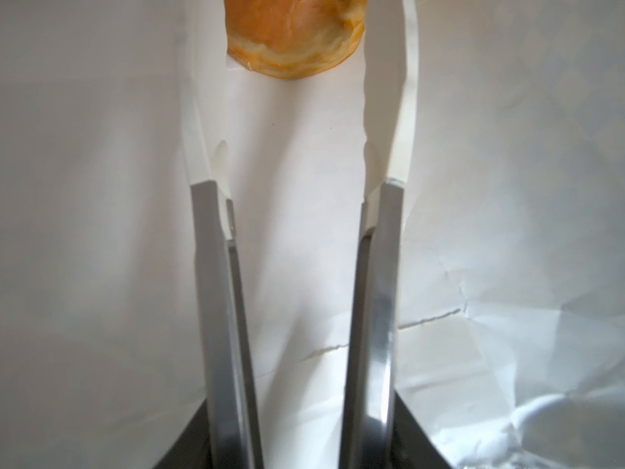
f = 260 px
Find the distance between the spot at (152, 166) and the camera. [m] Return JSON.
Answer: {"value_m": 0.161}
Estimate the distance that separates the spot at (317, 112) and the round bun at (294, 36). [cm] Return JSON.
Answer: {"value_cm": 4.3}
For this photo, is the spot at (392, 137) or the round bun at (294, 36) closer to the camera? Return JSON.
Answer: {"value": "spot at (392, 137)"}
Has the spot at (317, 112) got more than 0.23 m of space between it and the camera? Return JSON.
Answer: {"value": false}
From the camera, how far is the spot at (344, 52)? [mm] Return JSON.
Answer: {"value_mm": 165}
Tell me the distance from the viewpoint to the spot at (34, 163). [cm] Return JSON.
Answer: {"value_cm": 14.9}
